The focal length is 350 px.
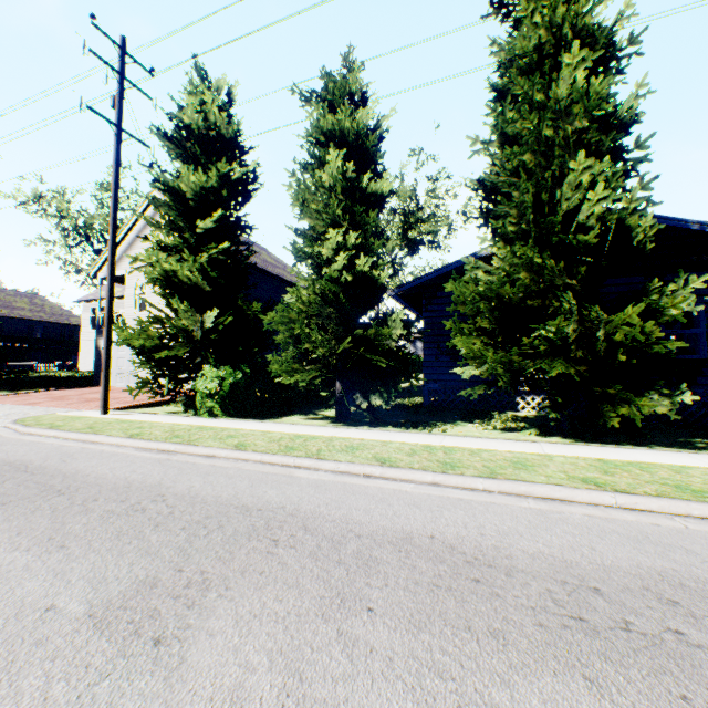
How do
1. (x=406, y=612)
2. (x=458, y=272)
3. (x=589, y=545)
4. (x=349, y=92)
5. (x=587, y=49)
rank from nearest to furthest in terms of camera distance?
(x=406, y=612) < (x=589, y=545) < (x=587, y=49) < (x=349, y=92) < (x=458, y=272)

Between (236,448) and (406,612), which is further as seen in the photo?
(236,448)

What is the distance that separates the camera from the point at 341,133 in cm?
969

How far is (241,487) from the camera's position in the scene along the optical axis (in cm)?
437

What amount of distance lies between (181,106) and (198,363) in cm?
913

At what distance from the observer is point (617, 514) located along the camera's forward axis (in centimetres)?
363

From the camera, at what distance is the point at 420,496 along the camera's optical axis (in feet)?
13.5

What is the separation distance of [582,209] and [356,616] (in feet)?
27.0

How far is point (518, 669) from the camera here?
5.52 feet

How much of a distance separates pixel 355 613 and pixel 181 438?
5.94 m

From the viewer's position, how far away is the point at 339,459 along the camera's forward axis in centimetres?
537

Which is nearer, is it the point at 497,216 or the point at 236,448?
the point at 236,448

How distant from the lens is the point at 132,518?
3.39 m

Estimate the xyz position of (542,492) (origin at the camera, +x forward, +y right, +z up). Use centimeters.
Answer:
(411, 219, -161)

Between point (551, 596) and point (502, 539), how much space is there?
80 cm

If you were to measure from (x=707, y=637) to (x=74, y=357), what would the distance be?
6737 cm

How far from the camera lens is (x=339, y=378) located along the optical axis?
34.2ft

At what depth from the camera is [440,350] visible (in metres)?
12.9

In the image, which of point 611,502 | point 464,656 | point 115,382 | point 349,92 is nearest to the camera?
point 464,656

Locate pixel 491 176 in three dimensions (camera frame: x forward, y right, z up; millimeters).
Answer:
(9125, 3550, 4577)

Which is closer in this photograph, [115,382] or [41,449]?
[41,449]

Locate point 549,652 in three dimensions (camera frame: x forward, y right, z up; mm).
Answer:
(1793, 989, -1510)

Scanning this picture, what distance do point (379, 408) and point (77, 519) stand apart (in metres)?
10.2
